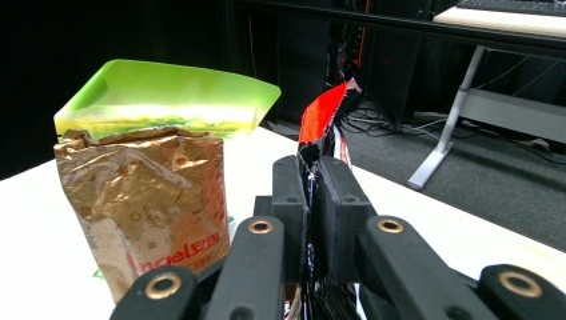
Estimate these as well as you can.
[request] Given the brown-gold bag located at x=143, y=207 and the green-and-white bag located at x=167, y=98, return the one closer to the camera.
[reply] The brown-gold bag.
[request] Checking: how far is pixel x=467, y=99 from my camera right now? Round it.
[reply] 1.41 metres.
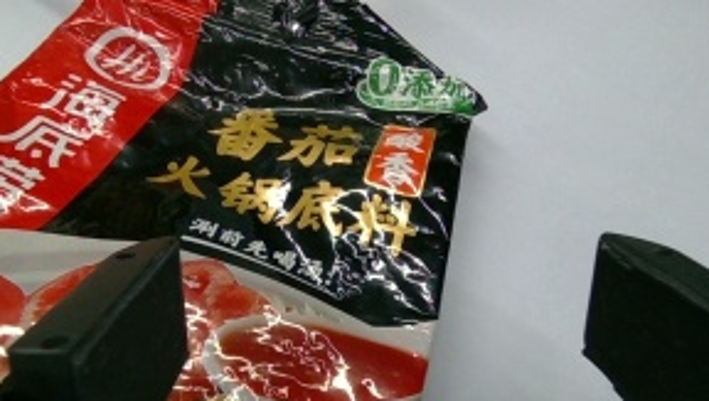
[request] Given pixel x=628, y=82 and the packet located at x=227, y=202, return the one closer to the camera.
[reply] The packet located at x=227, y=202.
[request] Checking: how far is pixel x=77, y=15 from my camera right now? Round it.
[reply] 0.18 metres.
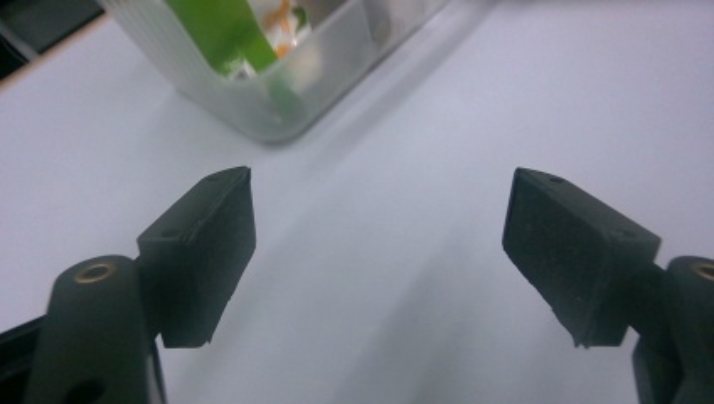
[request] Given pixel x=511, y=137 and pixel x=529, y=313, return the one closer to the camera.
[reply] Pixel x=529, y=313.
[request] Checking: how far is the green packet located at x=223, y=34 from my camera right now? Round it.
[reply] 0.16 metres.
